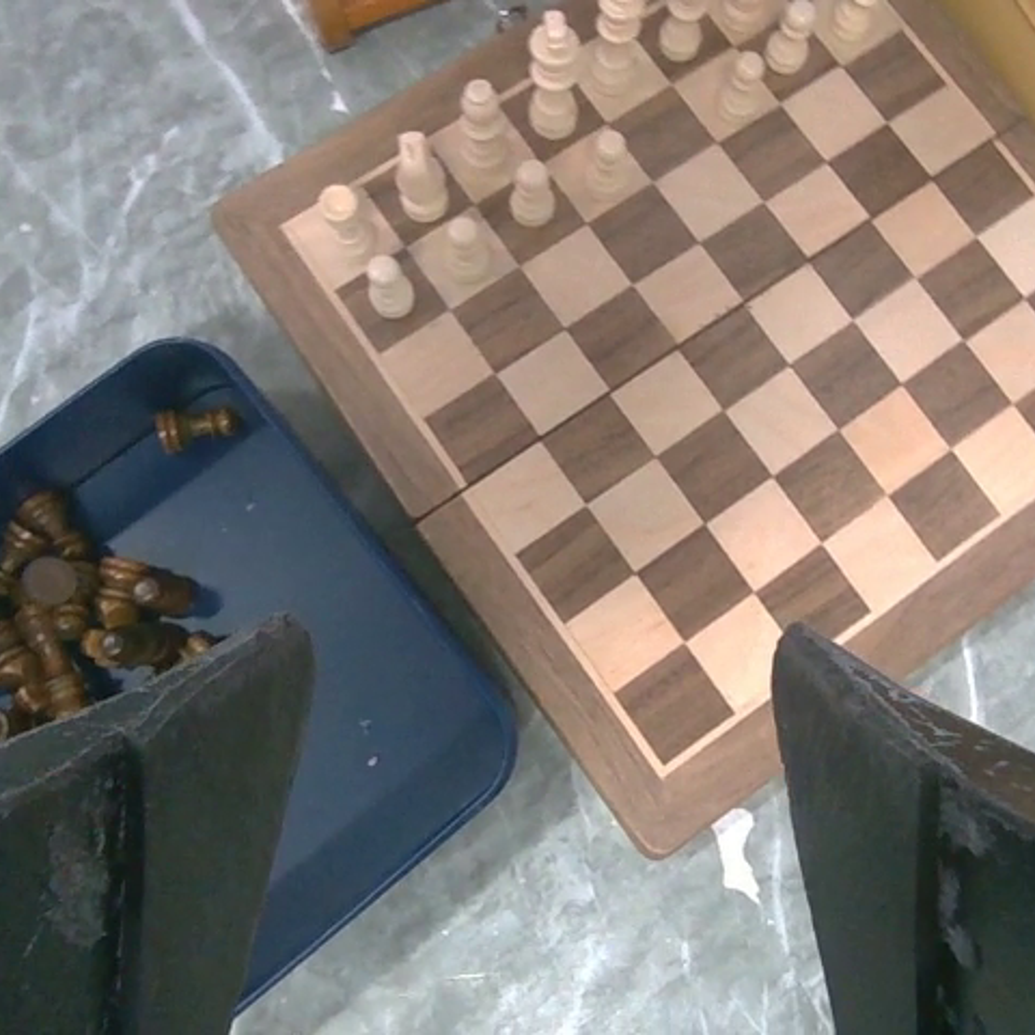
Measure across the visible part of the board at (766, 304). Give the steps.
True size ≈ 28.6 cm
Opposite edges: (425, 541), (1026, 125)
Size in pixels = √((1026 − 425)² + (541 − 125)²) = 731 px
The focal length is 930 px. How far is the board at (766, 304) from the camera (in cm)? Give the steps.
Distance = focal length × true size ÷ size in pixels = 930 × 28.6 ÷ 731 = 36.4 cm
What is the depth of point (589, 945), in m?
0.334
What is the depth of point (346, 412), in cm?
33.5
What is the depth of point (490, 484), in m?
0.333
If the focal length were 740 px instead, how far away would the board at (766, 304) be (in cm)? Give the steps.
Distance = focal length × true size ÷ size in pixels = 740 × 28.6 ÷ 731 = 29.0 cm
